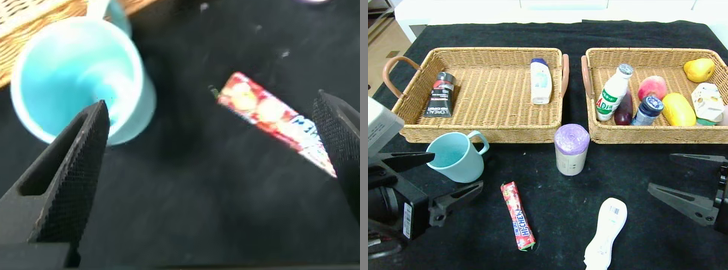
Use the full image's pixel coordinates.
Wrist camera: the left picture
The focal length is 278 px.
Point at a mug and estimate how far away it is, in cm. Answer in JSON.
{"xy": [78, 90], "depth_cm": 24.5}
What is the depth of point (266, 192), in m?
0.245
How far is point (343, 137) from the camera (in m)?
0.095
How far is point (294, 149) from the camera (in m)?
0.251
